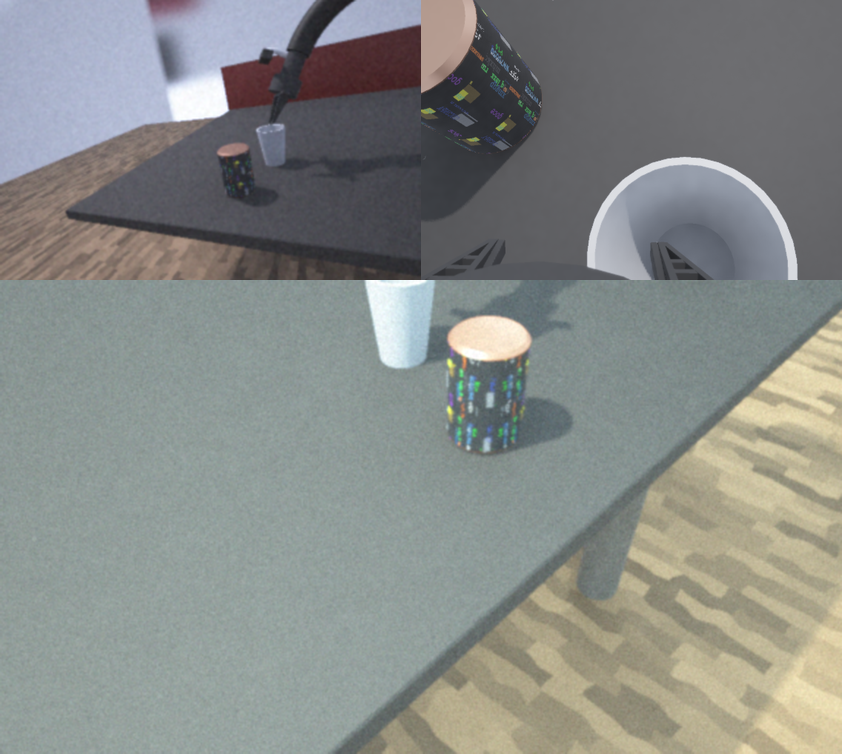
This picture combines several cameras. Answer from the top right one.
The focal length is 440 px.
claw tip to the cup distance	12.9 cm
